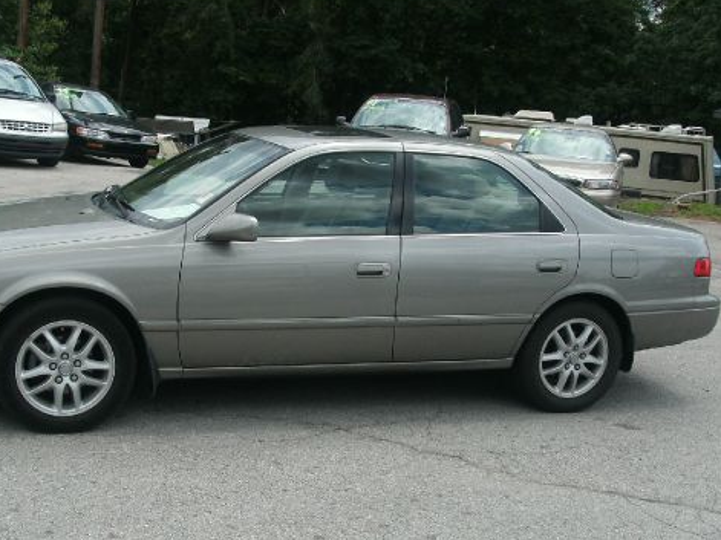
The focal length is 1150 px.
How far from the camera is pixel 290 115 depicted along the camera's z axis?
4175 cm

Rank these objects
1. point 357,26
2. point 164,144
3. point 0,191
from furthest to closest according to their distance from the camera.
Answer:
point 357,26, point 164,144, point 0,191

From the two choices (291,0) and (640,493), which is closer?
(640,493)

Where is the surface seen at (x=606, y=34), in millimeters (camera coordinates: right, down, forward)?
(8855, -8476, 42014)

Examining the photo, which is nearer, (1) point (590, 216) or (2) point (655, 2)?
(1) point (590, 216)

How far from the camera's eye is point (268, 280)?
572 cm

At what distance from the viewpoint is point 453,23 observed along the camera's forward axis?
41.9m

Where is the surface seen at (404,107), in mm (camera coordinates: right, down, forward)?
(706, -2592, 18485)

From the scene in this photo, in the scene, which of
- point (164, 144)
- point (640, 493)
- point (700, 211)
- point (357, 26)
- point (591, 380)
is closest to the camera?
point (640, 493)

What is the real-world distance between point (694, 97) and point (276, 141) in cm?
3443

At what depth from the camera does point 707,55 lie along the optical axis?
36.6m

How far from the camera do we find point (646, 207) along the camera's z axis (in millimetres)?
20779

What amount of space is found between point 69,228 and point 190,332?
2.61 feet

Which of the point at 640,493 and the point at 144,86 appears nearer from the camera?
the point at 640,493

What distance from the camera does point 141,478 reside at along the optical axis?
4.99 m

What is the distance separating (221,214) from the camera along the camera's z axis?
18.8 feet

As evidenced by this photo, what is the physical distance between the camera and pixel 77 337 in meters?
5.42

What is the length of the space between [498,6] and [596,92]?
16.3 ft

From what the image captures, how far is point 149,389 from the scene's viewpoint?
5.71m

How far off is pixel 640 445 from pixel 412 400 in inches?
50.8

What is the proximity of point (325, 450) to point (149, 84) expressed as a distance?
129 feet

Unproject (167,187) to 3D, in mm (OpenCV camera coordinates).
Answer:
(-1069, -458, 6342)

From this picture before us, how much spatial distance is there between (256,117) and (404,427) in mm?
37253
